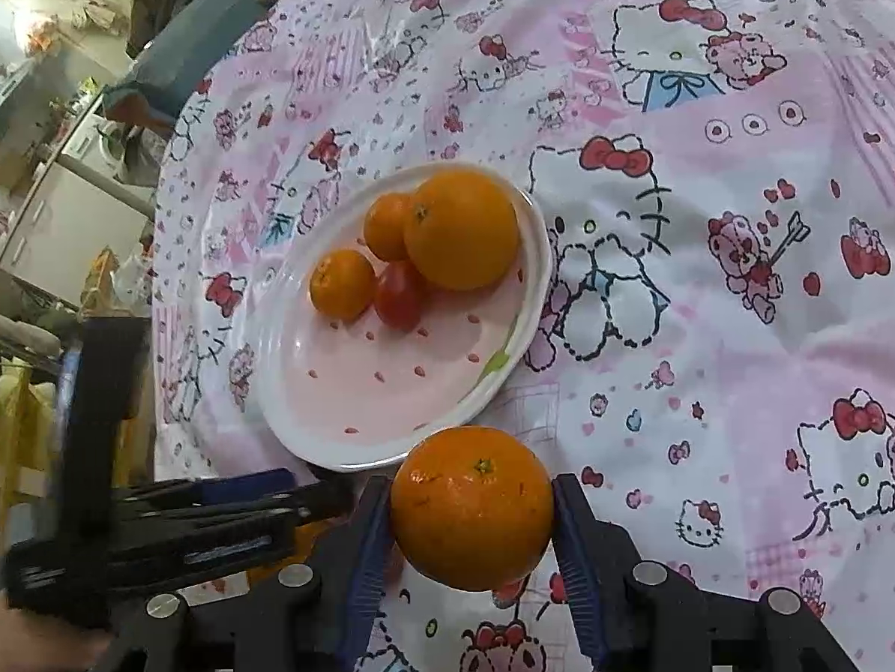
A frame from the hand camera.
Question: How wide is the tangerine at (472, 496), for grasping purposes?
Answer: ~39 mm.

